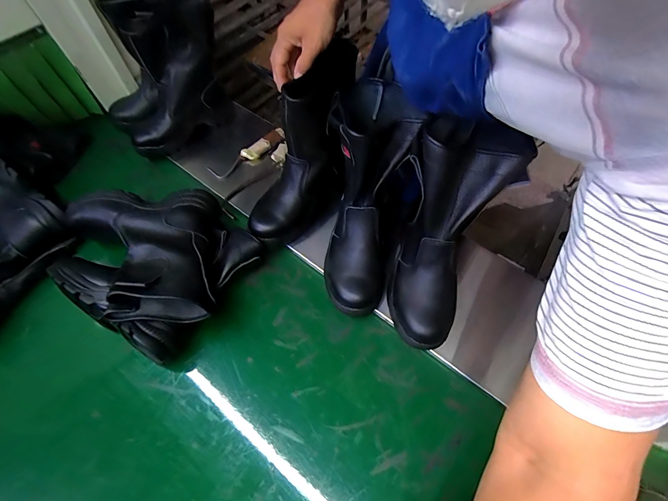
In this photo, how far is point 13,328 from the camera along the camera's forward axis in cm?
65.9

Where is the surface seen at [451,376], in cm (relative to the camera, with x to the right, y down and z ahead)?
(20.0, 21.4, 56.4)

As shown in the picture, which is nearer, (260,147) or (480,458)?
(480,458)

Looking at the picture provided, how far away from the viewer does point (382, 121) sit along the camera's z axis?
546 millimetres

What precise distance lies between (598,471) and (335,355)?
16.11 inches

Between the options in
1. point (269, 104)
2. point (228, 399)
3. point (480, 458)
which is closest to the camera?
point (480, 458)

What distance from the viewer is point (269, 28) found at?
4.970 feet

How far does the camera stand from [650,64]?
147mm

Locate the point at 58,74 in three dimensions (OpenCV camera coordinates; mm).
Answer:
(-602, -384, 726)

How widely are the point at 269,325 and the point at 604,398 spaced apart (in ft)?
1.657

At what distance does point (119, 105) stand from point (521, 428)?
0.994 metres

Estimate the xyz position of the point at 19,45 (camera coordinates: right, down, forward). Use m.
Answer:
(-0.596, -0.388, 0.629)

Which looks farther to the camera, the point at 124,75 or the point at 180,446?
the point at 124,75

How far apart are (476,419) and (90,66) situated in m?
1.028

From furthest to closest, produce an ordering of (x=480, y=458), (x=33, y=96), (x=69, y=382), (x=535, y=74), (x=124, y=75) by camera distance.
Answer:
(x=69, y=382), (x=124, y=75), (x=33, y=96), (x=480, y=458), (x=535, y=74)

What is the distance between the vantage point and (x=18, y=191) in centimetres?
66.5

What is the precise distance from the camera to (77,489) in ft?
1.632

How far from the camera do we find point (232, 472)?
50.1 cm

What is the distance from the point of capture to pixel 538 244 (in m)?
1.465

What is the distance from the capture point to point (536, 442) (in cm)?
23.9

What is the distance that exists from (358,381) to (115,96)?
852mm

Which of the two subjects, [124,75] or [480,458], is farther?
[124,75]

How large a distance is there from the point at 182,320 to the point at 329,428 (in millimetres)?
294
